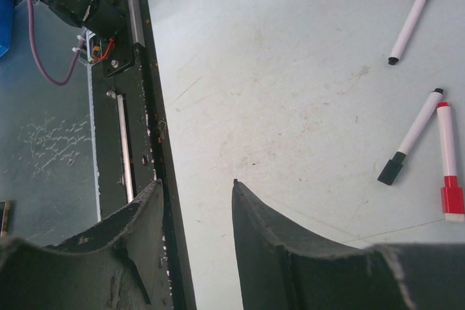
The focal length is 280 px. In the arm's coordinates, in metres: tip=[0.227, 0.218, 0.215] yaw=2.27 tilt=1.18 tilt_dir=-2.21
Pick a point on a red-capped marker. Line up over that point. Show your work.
Red-capped marker: at (451, 192)
Where the gripper would land: (281, 204)
Gap right in the image ~ 0.153 m
Gap up in the image ~ 0.007 m
Image right, in the arm's axes = (cos(yaw), sin(yaw)) = (cos(2.27), sin(2.27)) = (-0.644, 0.765)
Image up, in the arm's axes = (-sin(yaw), cos(yaw)) = (-0.765, -0.644)
Move = gap right * image right + gap up * image up = 0.153 * (-0.644, 0.765) + 0.007 * (-0.765, -0.644) = (-0.104, 0.113) m
New position = tip + move = (0.227, 0.218) + (-0.104, 0.113) = (0.123, 0.331) m
Distance to move = sqrt((-0.104)**2 + 0.113**2) = 0.154 m
Lined up before the move (within 0.02 m)? 0.154 >= 0.02, so no
